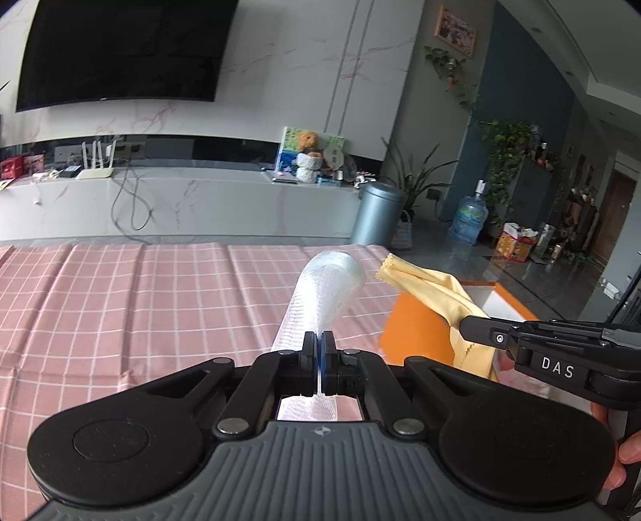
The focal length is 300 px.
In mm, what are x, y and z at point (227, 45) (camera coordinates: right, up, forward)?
(-506, 1189, 1208)

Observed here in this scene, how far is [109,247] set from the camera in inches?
19.23

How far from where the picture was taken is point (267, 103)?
1.482 m

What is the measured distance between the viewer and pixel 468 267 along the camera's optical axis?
77.32 inches

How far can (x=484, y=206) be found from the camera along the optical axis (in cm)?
228.6

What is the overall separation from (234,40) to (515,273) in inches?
102.18

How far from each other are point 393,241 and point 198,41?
161.9cm

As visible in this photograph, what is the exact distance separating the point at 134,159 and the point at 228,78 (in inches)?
26.16

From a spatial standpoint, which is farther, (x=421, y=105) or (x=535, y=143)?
(x=535, y=143)

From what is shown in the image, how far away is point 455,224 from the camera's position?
2.433 m

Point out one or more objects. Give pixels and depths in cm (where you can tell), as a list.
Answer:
- pink checked tablecloth [139, 305]: 38.4 cm
- yellow cloth [445, 297]: 20.3 cm
- white mesh cloth [324, 288]
- orange box [412, 332]: 36.7 cm

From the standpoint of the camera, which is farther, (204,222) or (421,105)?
(421,105)

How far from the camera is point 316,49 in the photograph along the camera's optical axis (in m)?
1.397

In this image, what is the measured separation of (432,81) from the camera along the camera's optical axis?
1781mm

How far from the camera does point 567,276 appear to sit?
256.1 centimetres

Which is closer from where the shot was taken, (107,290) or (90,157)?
(107,290)

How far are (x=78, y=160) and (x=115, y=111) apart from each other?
0.333 m

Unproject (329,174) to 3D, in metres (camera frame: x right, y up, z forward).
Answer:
(0.046, 0.565, 1.747)
